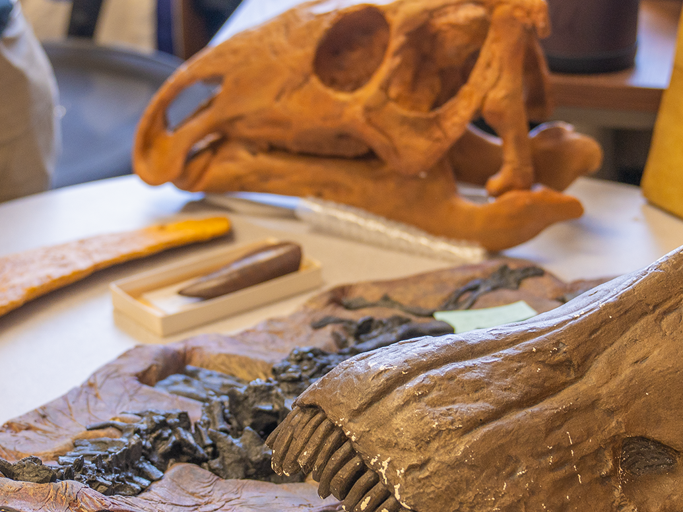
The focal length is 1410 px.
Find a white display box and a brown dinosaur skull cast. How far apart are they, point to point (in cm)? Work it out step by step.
White display box: pixel (195, 311), depth ≈ 142.0 cm
Brown dinosaur skull cast: pixel (387, 102), depth ≈ 147.3 cm
Offset across the image ≈ 29.2 cm
Depth offset = 147.3 − 142.0 = 5.3 cm
Straight-line distance = √(offset across the image² + depth offset²) = √(29.2² + 5.3²) = 29.7 cm
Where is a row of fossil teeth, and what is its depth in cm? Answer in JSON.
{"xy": [379, 501], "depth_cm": 88.3}
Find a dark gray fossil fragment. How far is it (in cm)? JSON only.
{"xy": [216, 424], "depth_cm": 115.9}
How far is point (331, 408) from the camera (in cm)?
89.2
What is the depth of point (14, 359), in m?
1.371
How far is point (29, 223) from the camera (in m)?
1.630
